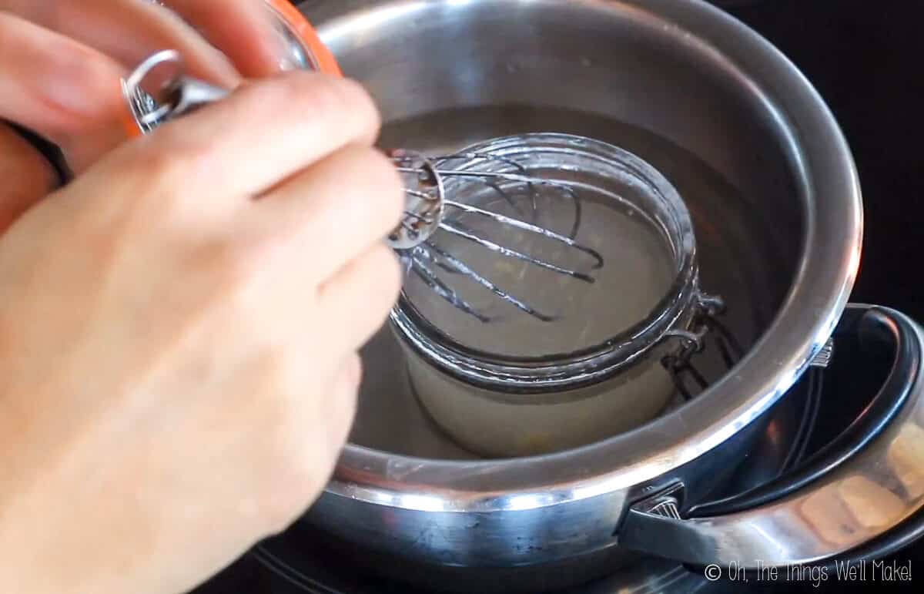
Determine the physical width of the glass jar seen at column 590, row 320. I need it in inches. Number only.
4.1
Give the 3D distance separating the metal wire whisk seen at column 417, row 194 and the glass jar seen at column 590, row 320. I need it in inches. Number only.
3.5
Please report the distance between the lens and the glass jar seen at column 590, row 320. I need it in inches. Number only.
16.6
